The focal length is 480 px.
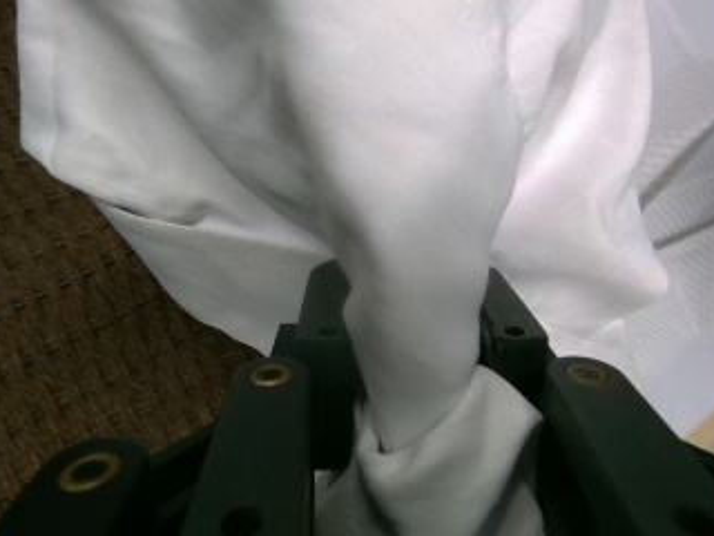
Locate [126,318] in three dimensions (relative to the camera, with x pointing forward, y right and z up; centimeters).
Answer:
(25.5, -12.3, -2.7)

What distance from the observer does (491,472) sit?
0.227 feet

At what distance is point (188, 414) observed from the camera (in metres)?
0.26

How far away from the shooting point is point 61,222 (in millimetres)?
254

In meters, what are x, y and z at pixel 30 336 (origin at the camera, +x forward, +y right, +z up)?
(0.242, -0.166, -0.035)

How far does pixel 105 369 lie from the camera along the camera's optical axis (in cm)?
24.9

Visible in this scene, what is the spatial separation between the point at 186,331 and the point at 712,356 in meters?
0.38

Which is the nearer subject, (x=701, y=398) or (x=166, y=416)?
(x=166, y=416)

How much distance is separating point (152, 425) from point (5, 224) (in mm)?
130

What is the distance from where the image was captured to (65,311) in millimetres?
248

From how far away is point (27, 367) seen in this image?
0.24m

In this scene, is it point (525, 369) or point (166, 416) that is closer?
point (525, 369)

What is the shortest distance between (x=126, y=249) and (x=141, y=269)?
14 millimetres

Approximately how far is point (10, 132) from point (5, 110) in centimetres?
1.3

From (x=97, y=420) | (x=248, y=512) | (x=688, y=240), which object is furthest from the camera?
(x=688, y=240)

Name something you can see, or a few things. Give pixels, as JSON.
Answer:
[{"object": "fabric", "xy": [384, 168]}]

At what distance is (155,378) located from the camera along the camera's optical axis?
25.5 centimetres

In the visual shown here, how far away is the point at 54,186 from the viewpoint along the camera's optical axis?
25.6cm
